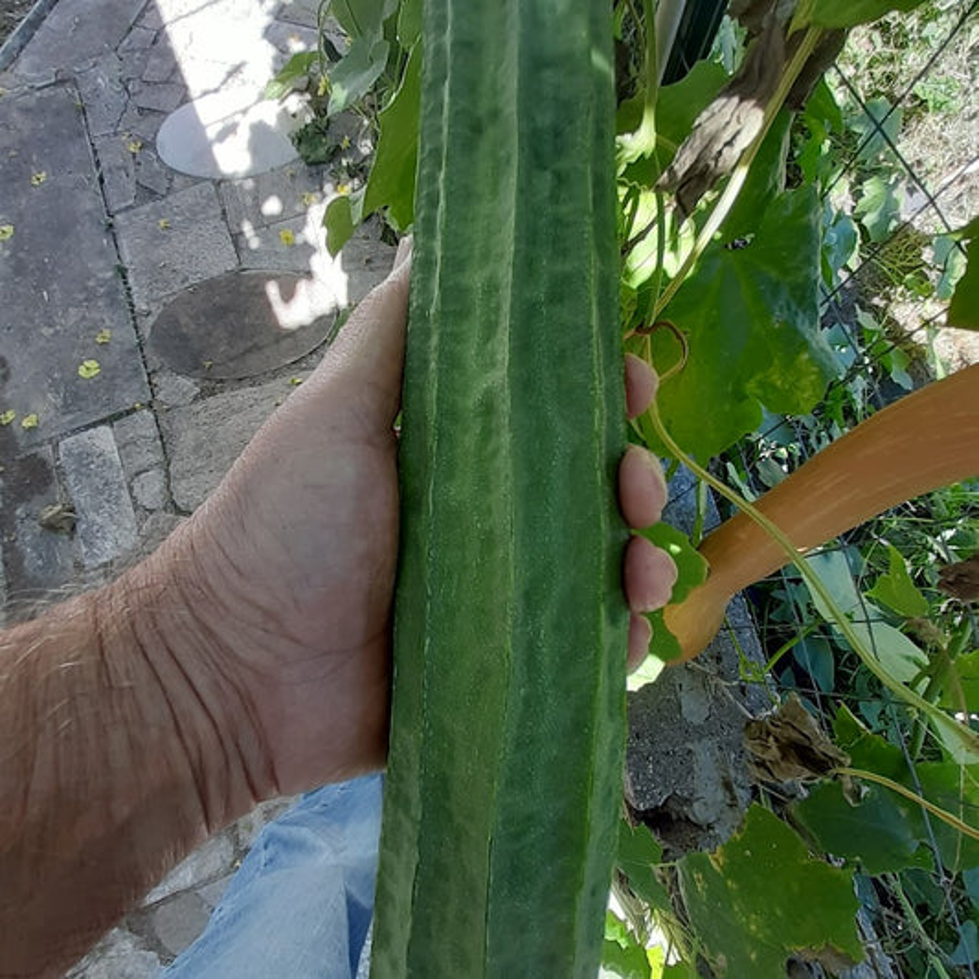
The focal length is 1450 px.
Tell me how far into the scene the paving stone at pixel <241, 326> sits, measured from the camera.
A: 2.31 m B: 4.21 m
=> A: 2.31 m
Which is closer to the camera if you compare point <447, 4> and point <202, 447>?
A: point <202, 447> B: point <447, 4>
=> B: point <447, 4>
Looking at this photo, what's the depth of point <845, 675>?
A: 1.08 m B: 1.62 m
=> B: 1.62 m
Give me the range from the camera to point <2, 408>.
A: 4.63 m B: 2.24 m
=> B: 2.24 m
